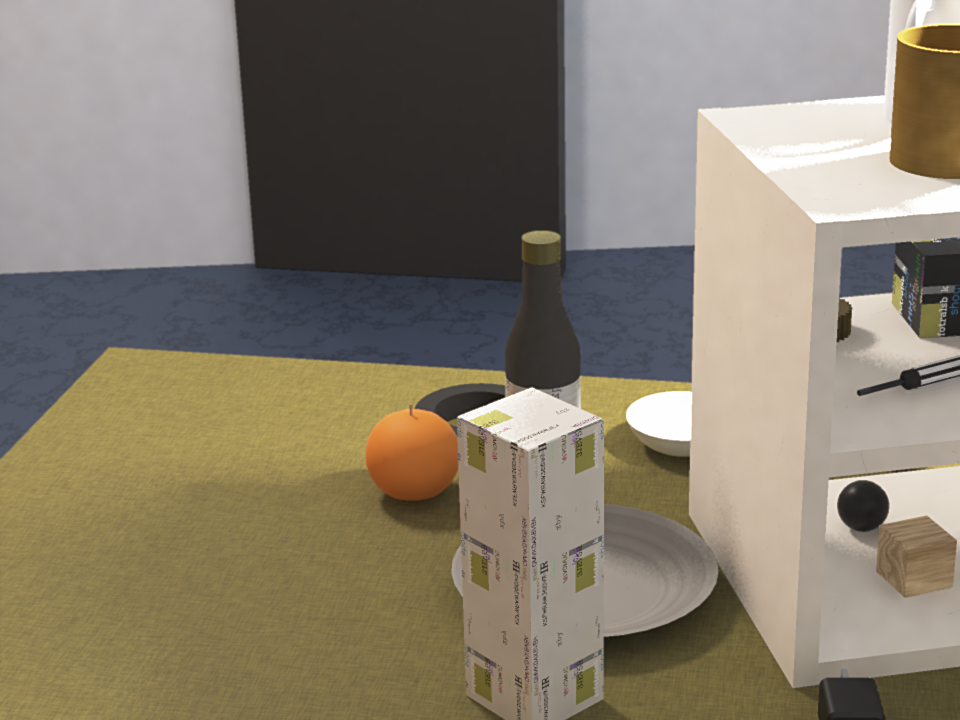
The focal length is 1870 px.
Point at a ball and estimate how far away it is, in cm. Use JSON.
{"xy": [863, 505], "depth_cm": 142.1}
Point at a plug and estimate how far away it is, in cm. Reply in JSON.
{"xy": [849, 699], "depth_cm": 120.8}
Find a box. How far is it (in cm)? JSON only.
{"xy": [532, 556], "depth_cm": 118.2}
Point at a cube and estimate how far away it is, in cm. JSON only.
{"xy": [916, 556], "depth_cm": 134.1}
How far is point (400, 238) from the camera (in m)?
4.605
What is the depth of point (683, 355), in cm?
415.3
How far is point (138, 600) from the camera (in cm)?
141.0
